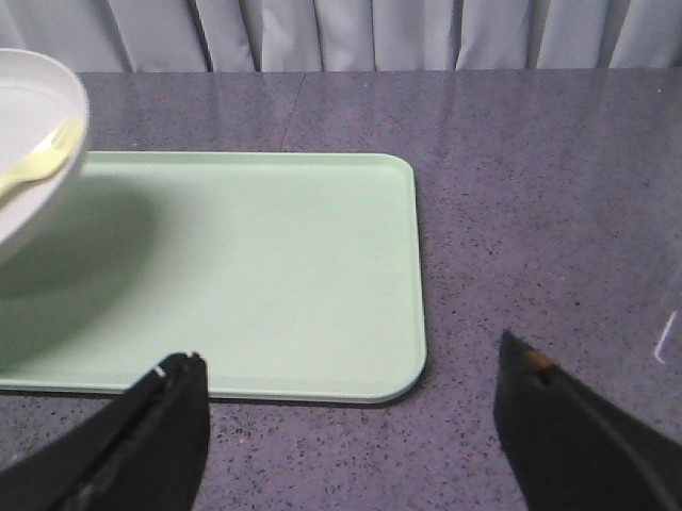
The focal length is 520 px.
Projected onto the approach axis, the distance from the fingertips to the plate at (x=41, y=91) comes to 31.1 centimetres.
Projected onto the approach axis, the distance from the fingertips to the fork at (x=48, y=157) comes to 25.0 centimetres.
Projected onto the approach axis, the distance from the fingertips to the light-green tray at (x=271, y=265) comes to 26.1 centimetres.
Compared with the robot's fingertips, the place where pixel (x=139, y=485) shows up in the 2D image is lower.
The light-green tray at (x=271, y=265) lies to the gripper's left.
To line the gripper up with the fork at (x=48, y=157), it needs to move 19.7 centimetres to the left.
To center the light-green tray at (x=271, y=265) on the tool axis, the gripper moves 5.4 centimetres to the left and 8.1 centimetres down.
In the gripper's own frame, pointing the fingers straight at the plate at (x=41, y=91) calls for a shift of 22.7 centimetres to the left and 3.9 centimetres up.
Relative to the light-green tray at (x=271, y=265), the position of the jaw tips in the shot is lower.
